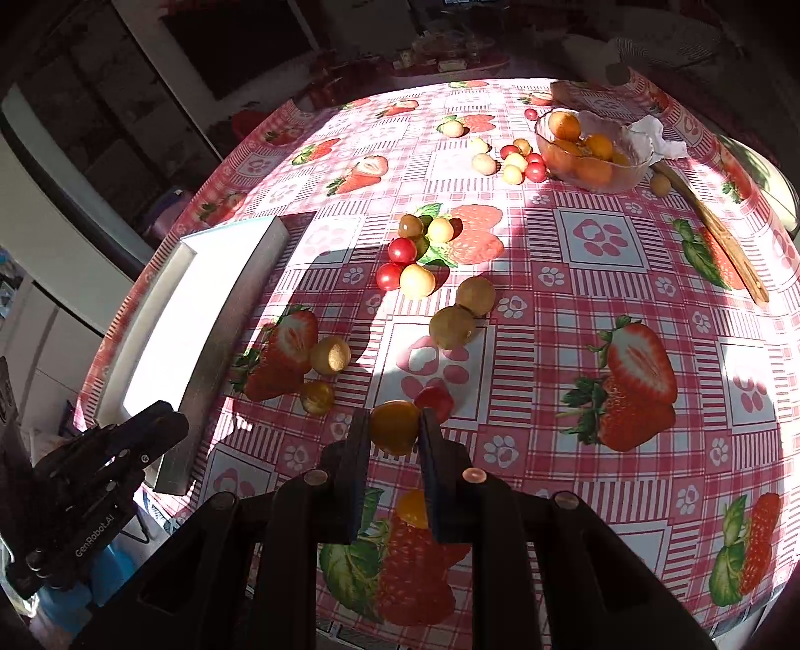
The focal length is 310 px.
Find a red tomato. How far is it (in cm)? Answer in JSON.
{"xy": [434, 398], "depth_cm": 16.1}
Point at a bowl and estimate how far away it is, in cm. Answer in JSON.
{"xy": [587, 172], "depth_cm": 19.3}
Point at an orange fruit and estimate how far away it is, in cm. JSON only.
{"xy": [565, 125], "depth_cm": 21.0}
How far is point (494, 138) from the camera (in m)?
0.302
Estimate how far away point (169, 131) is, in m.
1.165
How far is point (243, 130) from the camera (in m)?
1.558
